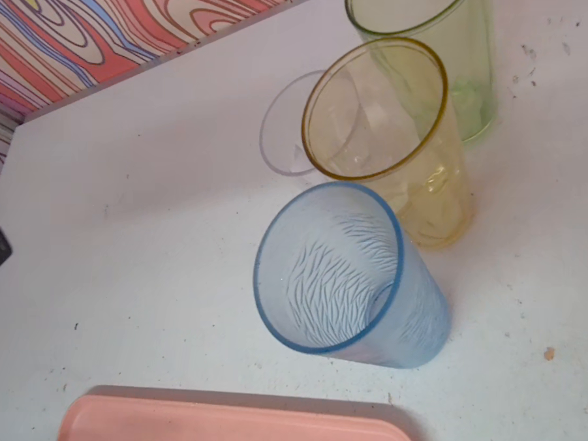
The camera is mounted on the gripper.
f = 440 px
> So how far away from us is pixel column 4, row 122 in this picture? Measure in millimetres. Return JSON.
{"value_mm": 829}
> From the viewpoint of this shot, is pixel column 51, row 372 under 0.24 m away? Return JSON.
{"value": false}
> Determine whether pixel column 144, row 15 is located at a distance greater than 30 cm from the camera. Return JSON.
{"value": true}
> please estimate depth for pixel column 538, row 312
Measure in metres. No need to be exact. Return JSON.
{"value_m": 0.28}
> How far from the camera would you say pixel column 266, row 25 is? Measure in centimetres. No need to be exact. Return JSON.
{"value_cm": 54}
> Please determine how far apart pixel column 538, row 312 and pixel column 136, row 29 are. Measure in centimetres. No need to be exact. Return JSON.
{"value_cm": 61}
